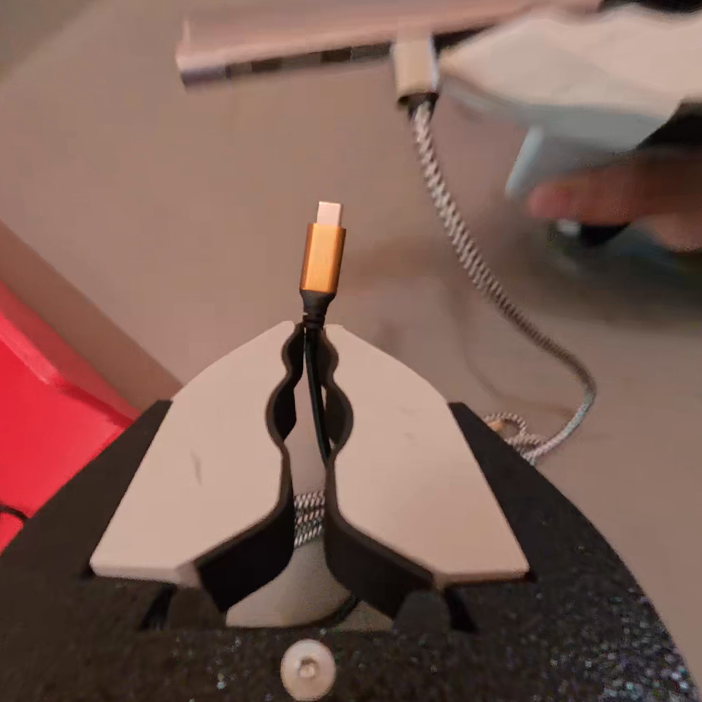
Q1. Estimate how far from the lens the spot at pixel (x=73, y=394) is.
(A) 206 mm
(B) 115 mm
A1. (B) 115 mm

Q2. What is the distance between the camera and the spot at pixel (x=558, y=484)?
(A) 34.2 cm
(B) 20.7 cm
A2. (B) 20.7 cm

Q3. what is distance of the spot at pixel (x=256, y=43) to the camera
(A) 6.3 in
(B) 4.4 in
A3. (B) 4.4 in

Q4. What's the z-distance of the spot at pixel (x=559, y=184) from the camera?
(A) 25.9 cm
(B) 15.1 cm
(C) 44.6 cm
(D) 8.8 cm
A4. (B) 15.1 cm

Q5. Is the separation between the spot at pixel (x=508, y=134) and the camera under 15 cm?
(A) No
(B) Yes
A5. (A) No

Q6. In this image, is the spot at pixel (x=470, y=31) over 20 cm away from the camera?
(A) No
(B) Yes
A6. (A) No

